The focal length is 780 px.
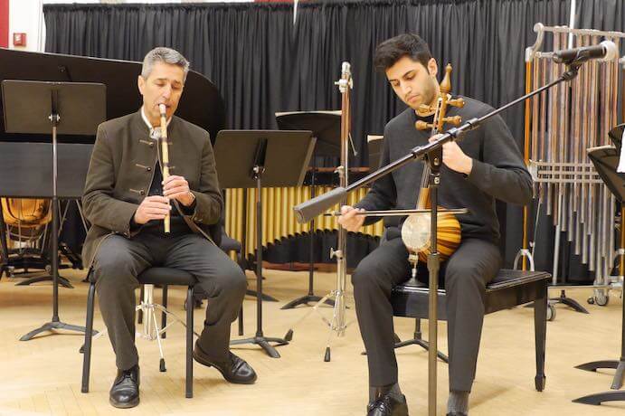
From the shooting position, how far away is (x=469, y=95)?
7508mm

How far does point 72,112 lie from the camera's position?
4543 millimetres

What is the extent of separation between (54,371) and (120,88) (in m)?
2.34

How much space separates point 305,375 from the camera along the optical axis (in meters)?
3.82

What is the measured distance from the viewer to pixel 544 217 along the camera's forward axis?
7.24 metres

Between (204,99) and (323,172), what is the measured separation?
1.63m

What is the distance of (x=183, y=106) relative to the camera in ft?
19.2

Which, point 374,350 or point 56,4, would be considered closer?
point 374,350

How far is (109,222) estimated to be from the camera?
3408 mm

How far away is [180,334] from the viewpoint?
471 centimetres

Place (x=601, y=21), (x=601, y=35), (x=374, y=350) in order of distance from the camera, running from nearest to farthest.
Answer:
(x=374, y=350) < (x=601, y=35) < (x=601, y=21)

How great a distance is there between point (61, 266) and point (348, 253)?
286cm

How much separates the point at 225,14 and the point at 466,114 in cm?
528

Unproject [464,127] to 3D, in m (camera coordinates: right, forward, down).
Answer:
(0.48, 2.46, -0.26)

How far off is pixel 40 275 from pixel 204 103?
2454 millimetres

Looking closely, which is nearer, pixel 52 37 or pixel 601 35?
pixel 601 35

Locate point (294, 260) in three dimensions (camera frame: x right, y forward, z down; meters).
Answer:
(-0.19, 8.05, 0.55)

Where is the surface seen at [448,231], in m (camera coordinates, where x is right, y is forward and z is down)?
(0.54, 3.09, 0.09)

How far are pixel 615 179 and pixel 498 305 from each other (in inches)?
32.7

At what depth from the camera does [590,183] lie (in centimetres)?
561

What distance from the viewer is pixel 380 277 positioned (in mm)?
3029

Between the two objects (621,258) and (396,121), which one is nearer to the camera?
(396,121)

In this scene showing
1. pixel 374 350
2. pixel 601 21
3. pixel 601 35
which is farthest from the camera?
pixel 601 21
